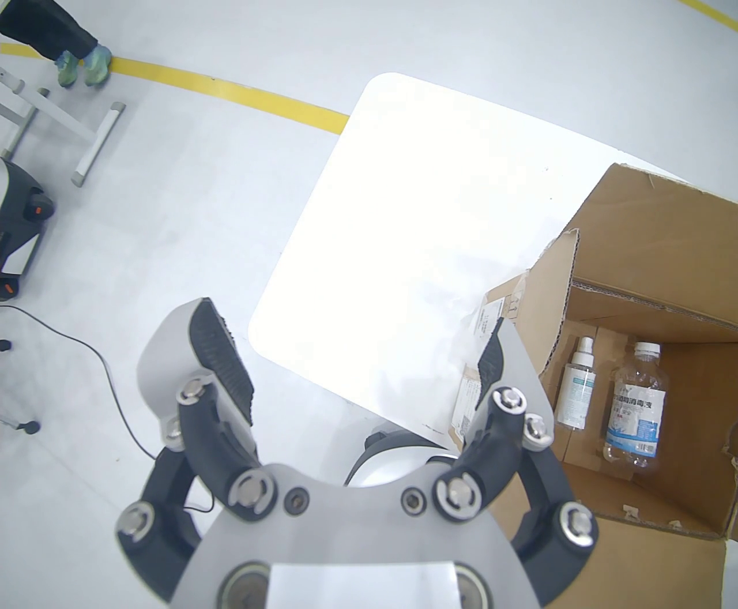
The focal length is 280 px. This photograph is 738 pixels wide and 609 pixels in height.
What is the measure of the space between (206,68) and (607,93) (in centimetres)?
185.6

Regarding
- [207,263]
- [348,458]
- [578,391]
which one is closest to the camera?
[578,391]

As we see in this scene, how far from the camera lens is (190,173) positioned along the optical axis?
121.3 cm

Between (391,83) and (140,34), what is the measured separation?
1884 mm

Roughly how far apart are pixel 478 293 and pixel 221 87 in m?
1.551

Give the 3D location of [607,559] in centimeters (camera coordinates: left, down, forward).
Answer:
(-24.8, 25.1, 23.9)

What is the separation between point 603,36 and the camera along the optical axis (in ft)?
3.588

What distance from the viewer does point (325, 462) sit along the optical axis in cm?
100.2

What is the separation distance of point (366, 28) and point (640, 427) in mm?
1734

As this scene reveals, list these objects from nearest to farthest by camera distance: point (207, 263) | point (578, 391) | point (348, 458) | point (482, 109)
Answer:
point (578, 391), point (482, 109), point (348, 458), point (207, 263)

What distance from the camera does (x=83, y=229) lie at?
1236 mm

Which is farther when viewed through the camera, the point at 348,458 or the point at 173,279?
the point at 173,279

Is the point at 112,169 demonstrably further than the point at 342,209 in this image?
Yes

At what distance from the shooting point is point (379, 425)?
3.269 feet

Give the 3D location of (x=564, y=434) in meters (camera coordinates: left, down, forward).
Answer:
(-0.320, 0.199, 0.412)

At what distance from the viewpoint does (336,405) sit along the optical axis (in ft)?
3.357

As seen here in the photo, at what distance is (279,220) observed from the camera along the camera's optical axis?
1.147m

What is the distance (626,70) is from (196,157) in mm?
1978

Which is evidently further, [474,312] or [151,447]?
[151,447]

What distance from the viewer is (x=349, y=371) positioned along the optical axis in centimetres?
46.3

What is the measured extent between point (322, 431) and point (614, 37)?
2.165 meters

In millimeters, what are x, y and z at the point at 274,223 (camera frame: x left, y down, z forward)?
(356, -348, 1147)

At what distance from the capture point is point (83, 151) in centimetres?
128.8
